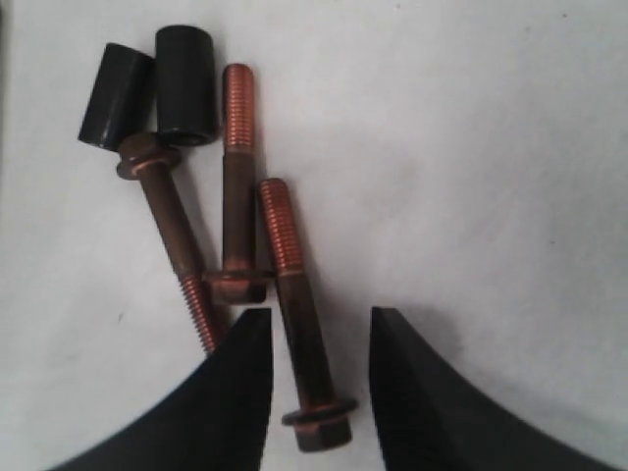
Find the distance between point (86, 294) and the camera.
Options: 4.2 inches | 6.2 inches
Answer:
6.2 inches
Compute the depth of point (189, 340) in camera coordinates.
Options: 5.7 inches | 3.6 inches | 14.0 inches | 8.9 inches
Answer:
5.7 inches
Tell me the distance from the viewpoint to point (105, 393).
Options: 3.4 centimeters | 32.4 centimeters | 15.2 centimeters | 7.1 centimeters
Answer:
15.2 centimeters
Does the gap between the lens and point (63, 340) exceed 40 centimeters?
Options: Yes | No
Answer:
No
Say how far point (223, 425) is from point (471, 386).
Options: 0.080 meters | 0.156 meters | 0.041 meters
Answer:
0.041 meters
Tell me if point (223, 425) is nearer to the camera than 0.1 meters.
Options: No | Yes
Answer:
Yes
